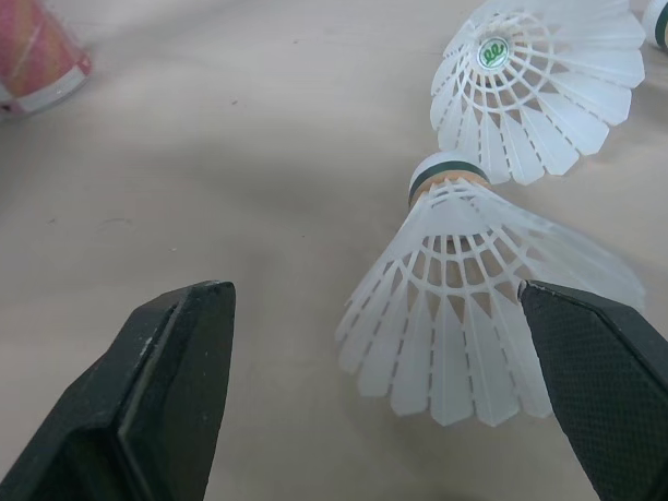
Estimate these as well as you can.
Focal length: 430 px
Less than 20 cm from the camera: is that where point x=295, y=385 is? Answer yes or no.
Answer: Yes
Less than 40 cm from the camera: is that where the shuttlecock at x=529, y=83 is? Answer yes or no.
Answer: Yes
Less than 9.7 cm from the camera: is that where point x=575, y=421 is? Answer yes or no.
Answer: Yes
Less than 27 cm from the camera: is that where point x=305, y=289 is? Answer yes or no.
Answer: Yes
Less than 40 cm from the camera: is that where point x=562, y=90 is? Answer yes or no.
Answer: Yes
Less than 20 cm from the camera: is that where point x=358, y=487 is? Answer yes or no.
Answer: Yes
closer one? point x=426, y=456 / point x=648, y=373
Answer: Point x=648, y=373
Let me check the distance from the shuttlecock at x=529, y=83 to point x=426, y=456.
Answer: 14.1 cm
